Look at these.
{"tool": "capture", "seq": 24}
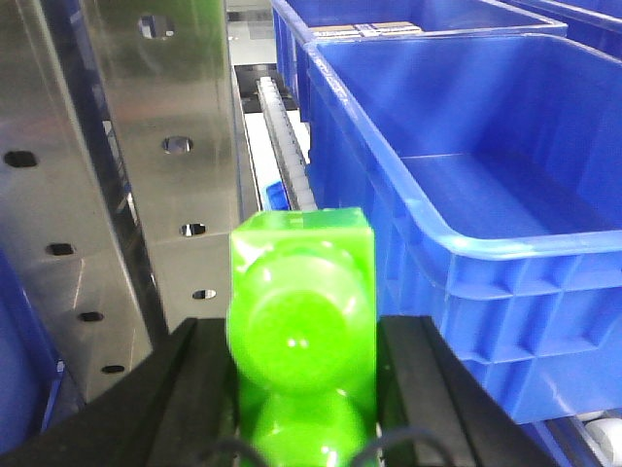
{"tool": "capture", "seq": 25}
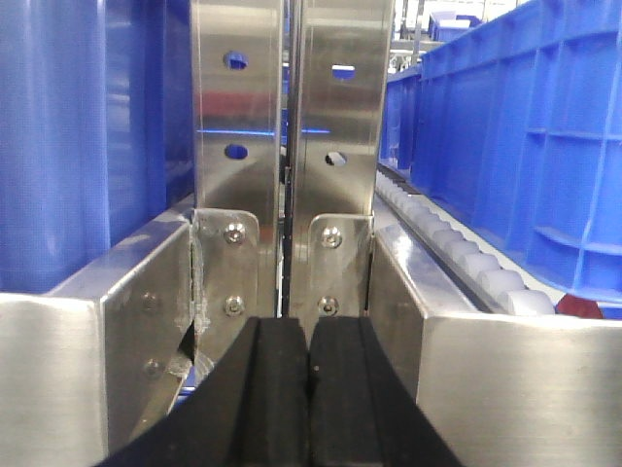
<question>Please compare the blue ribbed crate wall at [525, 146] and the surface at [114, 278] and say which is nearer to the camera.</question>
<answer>the surface at [114, 278]</answer>
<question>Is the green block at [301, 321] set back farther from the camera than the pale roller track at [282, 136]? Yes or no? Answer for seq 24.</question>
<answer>no</answer>
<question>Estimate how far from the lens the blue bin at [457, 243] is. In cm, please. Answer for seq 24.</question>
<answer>22.4 cm</answer>
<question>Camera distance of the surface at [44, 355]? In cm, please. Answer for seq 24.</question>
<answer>34.5 cm</answer>
